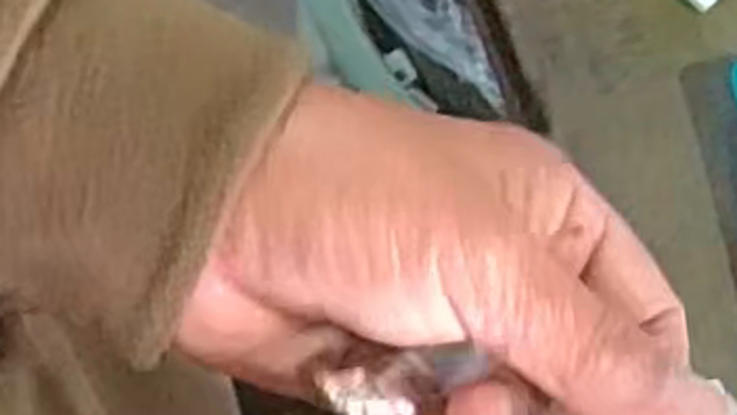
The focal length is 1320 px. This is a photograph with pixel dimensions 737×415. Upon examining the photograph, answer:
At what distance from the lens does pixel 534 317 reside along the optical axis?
0.25m

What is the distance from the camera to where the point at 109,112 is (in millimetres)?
248

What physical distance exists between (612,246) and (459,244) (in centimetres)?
5.3

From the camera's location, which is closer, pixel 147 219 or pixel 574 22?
pixel 147 219

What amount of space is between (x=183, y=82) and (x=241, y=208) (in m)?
0.03

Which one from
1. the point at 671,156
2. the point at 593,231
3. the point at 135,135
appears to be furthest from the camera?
the point at 671,156

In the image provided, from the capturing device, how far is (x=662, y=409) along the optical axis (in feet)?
0.82

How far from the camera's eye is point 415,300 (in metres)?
0.25

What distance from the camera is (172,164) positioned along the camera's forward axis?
244mm

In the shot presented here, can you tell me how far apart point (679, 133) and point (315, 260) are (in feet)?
0.46

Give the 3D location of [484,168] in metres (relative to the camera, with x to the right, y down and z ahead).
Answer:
(0.023, -0.008, 0.265)

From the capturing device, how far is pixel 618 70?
1.149ft

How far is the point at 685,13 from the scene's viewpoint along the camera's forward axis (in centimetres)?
35.3

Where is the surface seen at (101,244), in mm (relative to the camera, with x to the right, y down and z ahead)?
(-51, 7, 252)

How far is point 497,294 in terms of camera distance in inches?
9.67

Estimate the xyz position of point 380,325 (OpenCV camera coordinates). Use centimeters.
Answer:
(0.2, 2.3, 25.3)

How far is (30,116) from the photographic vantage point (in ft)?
0.81

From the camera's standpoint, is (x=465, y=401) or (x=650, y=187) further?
(x=650, y=187)

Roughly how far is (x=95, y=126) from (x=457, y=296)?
2.95 inches

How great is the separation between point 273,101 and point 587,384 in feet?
0.26

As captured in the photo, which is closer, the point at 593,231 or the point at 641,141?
the point at 593,231

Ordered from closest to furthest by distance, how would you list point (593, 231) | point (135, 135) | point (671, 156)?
point (135, 135), point (593, 231), point (671, 156)
